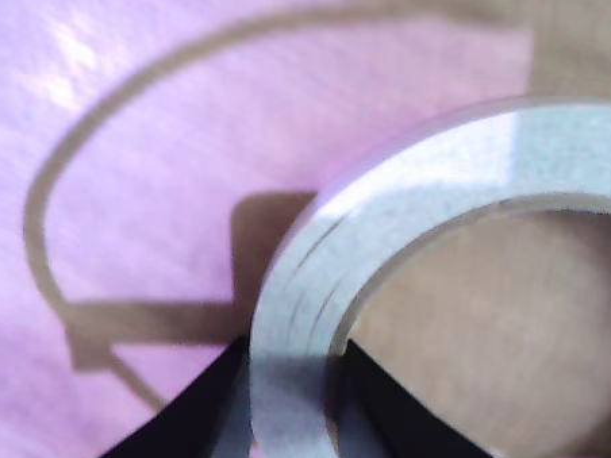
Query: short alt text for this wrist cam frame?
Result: Close-up of a pale tape roll
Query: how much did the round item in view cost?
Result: The photo doesn't show what it cost, so I can't tell.
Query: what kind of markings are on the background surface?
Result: Brown curved and straight shapes
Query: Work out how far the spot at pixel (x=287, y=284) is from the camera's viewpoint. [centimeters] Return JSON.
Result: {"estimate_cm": 11.6}
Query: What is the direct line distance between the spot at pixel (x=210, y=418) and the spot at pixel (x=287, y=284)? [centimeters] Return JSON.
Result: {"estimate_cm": 3.1}
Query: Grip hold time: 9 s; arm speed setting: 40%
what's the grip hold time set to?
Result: The grip hold time is 9 s.
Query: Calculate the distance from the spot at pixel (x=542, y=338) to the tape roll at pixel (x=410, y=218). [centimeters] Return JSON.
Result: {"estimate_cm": 4.9}
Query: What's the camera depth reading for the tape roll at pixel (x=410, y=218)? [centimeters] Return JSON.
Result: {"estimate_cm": 11.2}
